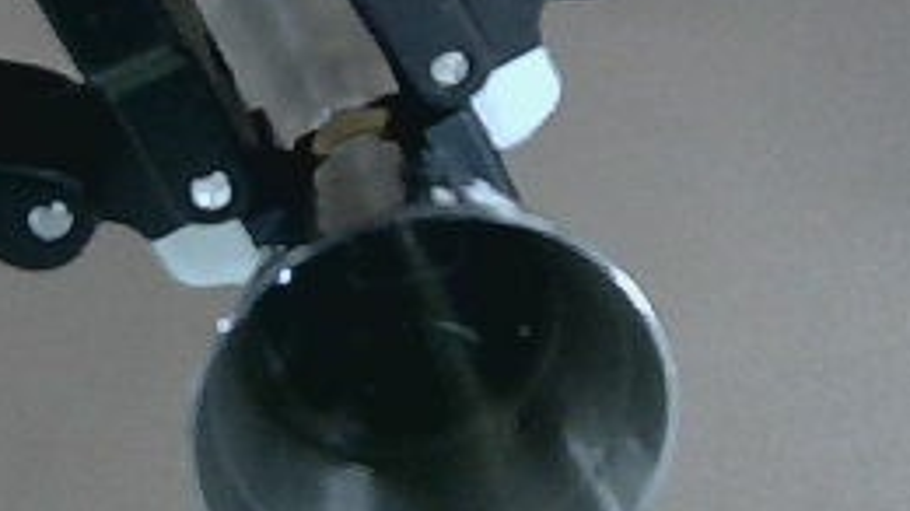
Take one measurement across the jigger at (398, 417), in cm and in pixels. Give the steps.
Physical size ≈ 4.6 cm
Endpoints: (199, 483), (658, 332)
Size in the image = √((658 - 199)² + (483 - 332)²) = 483 px
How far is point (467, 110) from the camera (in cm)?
19.5
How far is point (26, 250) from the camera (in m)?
0.188
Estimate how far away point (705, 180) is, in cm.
37.1
